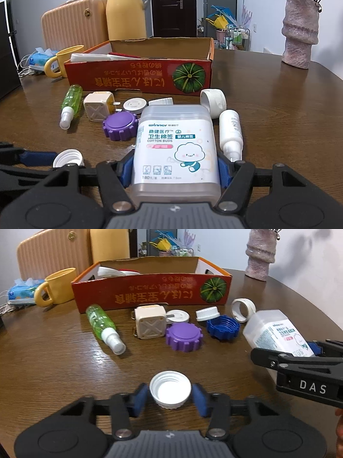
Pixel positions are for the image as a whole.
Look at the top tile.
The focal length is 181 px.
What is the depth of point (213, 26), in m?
2.63
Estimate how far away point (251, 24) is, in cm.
175.6
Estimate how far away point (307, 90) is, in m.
0.35
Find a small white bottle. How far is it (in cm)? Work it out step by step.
Pixel: (231, 129)
Endpoints: (219, 136), (242, 135)
Size in pixels = √((242 - 219)² + (136 - 135)²) = 23 px
Physical size ≈ 2.7 cm
Distance = focal length × physical size / size in pixels = 181 × 2.7 / 23 = 21.2 cm
